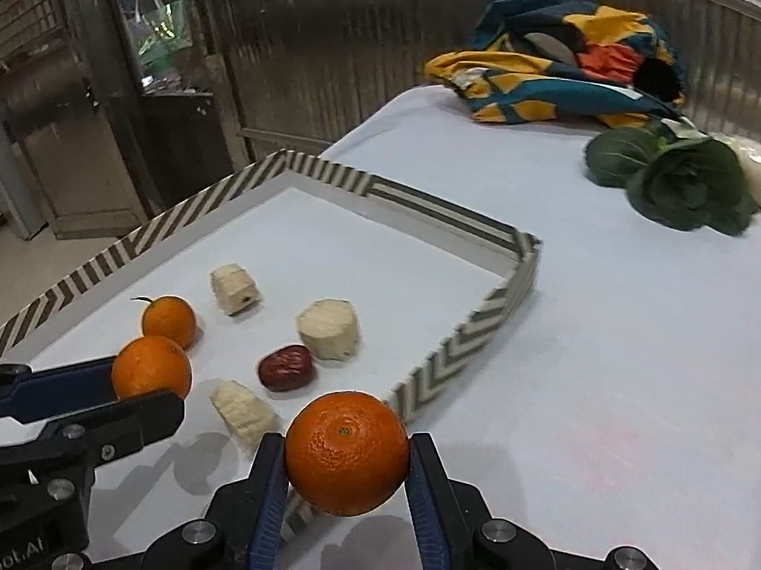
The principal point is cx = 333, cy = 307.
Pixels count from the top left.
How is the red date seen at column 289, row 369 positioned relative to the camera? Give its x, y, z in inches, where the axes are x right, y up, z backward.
-0.9, -0.6, -8.1

